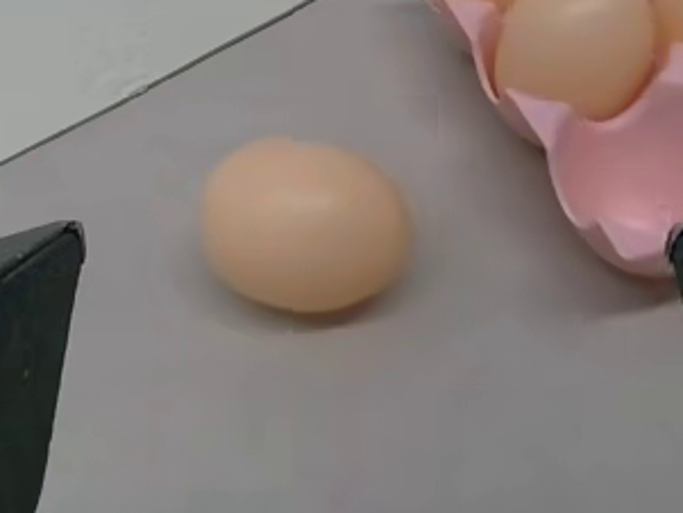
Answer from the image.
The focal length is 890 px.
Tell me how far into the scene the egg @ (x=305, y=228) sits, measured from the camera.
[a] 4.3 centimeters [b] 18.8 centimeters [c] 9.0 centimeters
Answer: [b] 18.8 centimeters
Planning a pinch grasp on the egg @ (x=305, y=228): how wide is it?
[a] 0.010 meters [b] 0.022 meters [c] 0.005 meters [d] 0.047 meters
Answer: [d] 0.047 meters
